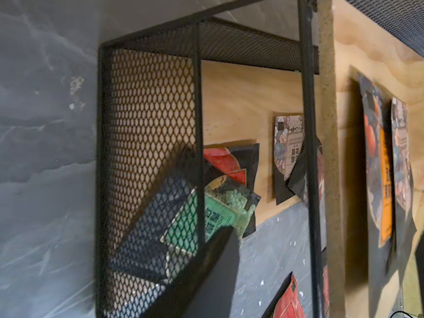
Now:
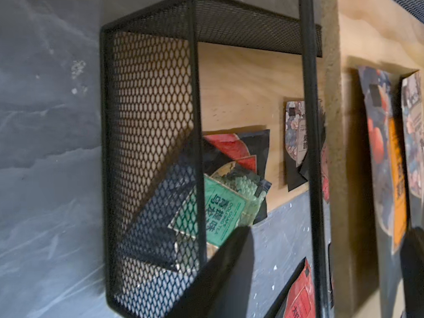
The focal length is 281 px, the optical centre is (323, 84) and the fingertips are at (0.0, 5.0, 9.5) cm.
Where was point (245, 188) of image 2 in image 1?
[235, 201]
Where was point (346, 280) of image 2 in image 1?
[340, 277]
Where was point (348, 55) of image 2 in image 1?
[341, 76]
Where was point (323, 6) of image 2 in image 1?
[320, 34]
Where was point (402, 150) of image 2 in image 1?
[390, 159]
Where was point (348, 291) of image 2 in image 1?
[341, 287]
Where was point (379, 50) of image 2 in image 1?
[367, 70]
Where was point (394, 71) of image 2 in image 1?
[383, 89]
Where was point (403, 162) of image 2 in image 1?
[390, 170]
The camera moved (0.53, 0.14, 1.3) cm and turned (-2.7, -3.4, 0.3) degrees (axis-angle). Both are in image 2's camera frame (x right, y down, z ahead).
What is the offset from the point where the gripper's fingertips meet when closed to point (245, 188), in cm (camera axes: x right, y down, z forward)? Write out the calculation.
In image 1: (235, 201)
Lens distortion: small
Corrected for the turn = (235, 201) rotated by (2.7, 3.4, -0.3) degrees = (255, 184)
Parallax in x = 255 − 245 = 10 px
Pixels from centre = 255 − 323 = -68 px
Depth = (focal length × move right − pixels from centre × move ahead) / parallax = (281 × 0.53 − (-68) × 1.3) / 10 = (148.93 − (-88.4)) / 10 = 237.33 / 10 = 23.7 cm
Right of the camera ≈ -6.6 cm
Down from the camera ≈ 8.2 cm
Offset = (right, down, depth) − fingertips = (-6.6, 8.2, 23.7) − (0.0, 5.0, 9.5) = (-6.6, 3.2, 14.2) cm
Between the fingers? no
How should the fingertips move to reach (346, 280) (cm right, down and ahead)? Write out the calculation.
In image 1: (340, 277)
Lens distortion: small
Corrected for the turn = (340, 277) rotated by (2.7, 3.4, -0.3) degrees = (357, 259)
Parallax in y = 259 − 280 = -21 px
Pixels from centre = 259 − 84 = 175 px
Depth = (focal length × move down − pixels from centre × move ahead) / parallax = (281 × 0.14 − 175 × 1.3) / (-21) = (39.34 − 227.5) / (-21) = -188.16 / (-21) = 9.0 cm
Right of the camera ≈ 0.7 cm
Down from the camera ≈ 5.9 cm
Offset = (right, down, depth) − fingertips = (0.7, 5.9, 9.0) − (0.0, 5.0, 9.5) = (0.7, 0.9, -0.5) cm
Between the fingers? yes
